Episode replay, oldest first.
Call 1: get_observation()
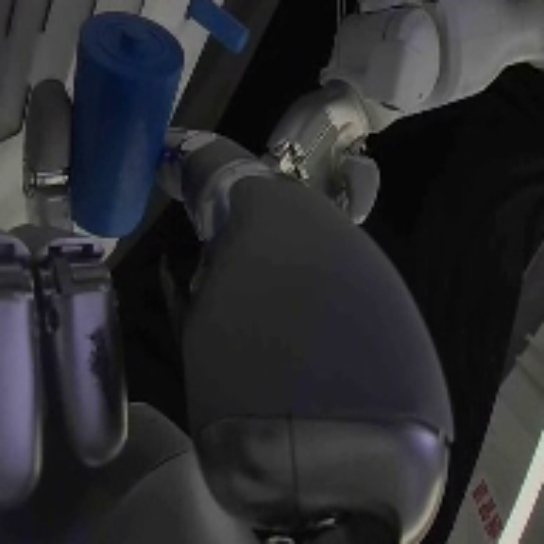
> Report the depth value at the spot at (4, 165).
About 133 mm.
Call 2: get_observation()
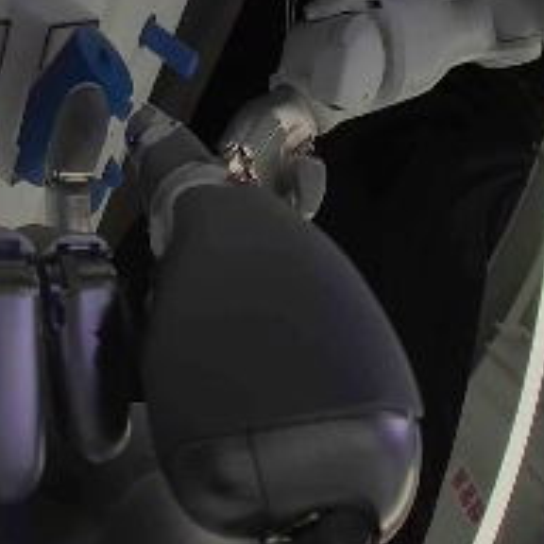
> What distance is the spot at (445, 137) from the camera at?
About 1134 mm.
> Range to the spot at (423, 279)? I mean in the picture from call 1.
About 1021 mm.
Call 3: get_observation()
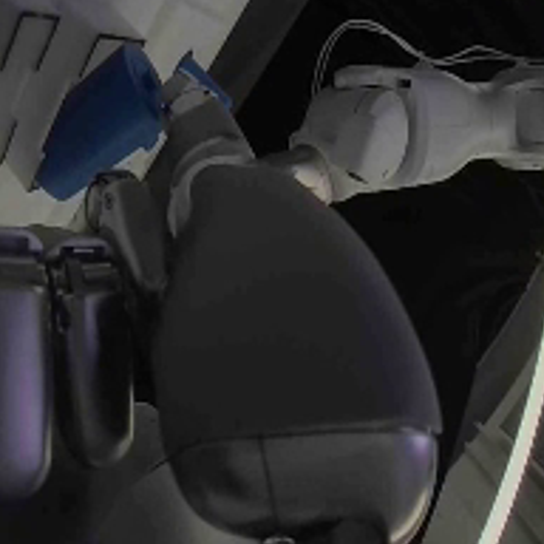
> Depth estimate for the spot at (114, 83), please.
About 122 mm.
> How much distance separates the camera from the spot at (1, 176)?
About 134 mm.
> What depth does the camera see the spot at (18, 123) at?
About 111 mm.
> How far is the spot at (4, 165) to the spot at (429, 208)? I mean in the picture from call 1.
About 1037 mm.
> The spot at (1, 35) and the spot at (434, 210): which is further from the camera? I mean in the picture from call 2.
The spot at (434, 210).
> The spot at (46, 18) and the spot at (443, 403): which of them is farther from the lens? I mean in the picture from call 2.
The spot at (443, 403).
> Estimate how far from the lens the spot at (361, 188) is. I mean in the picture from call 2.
About 1034 mm.
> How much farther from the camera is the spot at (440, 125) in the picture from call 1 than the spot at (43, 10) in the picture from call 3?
915 mm.
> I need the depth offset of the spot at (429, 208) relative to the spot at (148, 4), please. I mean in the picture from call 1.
About 843 mm.
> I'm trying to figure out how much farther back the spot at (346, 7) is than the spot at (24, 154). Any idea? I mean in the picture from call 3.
About 954 mm.
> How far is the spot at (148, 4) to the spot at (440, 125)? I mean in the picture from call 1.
About 1009 mm.
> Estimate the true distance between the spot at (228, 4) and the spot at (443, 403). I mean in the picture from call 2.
About 990 mm.
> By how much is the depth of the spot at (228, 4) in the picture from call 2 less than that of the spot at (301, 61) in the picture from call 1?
396 mm.
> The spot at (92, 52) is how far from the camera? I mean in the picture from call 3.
About 120 mm.
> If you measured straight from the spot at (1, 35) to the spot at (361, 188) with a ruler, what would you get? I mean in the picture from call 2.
About 1001 mm.
